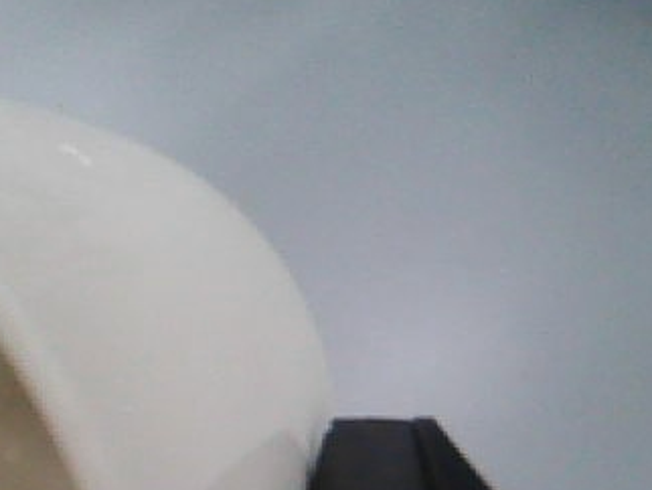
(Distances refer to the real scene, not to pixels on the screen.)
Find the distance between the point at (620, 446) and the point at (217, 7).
approx. 1.03 meters
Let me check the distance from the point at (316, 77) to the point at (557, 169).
approx. 0.42 meters
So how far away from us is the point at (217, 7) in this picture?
approx. 1.78 meters
